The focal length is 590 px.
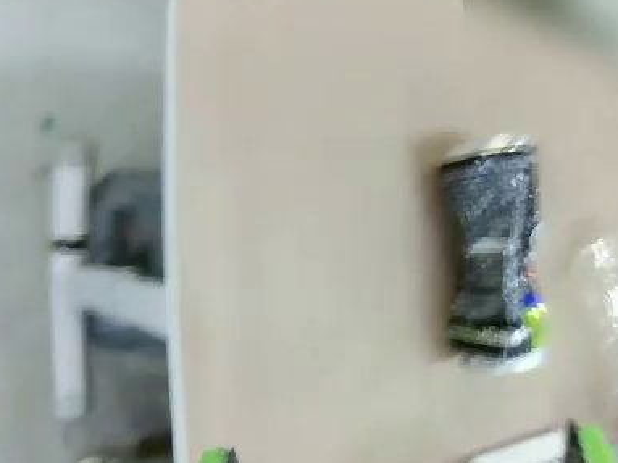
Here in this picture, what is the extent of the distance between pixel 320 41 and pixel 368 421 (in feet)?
0.716

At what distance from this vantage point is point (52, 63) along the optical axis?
38.24 inches

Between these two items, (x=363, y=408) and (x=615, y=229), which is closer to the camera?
(x=363, y=408)

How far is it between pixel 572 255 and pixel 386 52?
0.773 ft

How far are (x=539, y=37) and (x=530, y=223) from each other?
0.187 metres

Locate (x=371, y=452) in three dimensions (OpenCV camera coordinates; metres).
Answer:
(0.038, 0.131, 0.330)

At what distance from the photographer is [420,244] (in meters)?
0.350

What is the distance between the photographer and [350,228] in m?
0.322

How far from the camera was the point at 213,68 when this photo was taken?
0.910ft

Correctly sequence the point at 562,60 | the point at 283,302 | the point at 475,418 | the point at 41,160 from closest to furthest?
the point at 283,302 → the point at 475,418 → the point at 562,60 → the point at 41,160

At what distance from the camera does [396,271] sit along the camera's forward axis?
1.114 ft

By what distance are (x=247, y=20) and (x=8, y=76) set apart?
830 mm

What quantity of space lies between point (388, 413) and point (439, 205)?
0.132 m

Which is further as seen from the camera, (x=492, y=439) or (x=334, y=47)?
(x=492, y=439)

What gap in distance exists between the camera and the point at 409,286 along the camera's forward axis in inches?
13.57

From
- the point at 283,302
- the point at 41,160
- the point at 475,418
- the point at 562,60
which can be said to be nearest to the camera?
the point at 283,302

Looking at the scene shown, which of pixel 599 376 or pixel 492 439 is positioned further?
pixel 599 376

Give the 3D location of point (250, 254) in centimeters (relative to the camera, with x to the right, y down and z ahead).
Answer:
(-2.9, 1.1, 28.8)

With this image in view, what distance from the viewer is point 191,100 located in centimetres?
27.1

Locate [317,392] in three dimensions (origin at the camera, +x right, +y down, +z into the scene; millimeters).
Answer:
(5, 87, 309)

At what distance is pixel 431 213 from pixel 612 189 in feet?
0.785

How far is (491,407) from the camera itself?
39.1 cm

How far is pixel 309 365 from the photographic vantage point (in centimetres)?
30.6
